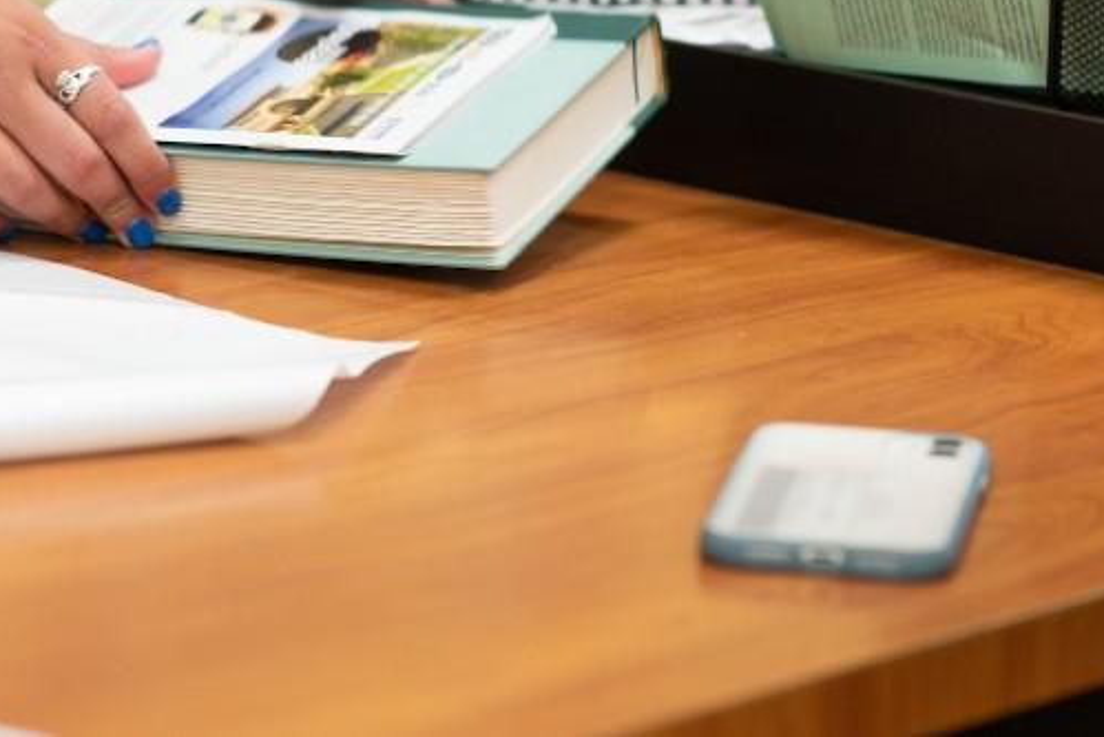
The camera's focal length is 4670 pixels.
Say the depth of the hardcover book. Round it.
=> Around 2.1 m
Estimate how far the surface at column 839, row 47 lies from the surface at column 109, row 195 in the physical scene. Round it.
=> Around 0.3 m
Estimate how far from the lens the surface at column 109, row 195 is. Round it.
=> Around 2.0 m
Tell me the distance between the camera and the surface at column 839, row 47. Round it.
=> Around 2.1 m
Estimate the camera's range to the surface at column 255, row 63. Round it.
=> Around 2.1 m
